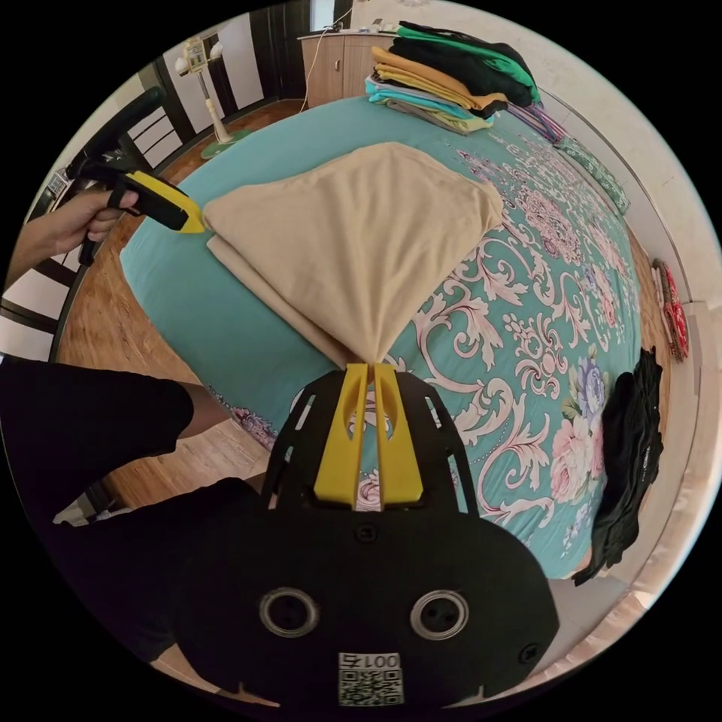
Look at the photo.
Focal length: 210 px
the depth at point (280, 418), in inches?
It's about 7.0 inches away.

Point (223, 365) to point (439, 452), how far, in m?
About 0.198 metres apart.

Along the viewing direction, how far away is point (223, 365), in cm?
Roughly 17.9 centimetres.

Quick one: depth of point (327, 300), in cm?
It's roughly 17.5 centimetres from the lens.

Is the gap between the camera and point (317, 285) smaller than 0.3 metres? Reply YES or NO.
YES

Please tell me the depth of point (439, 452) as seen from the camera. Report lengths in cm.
Around 7.0 centimetres.

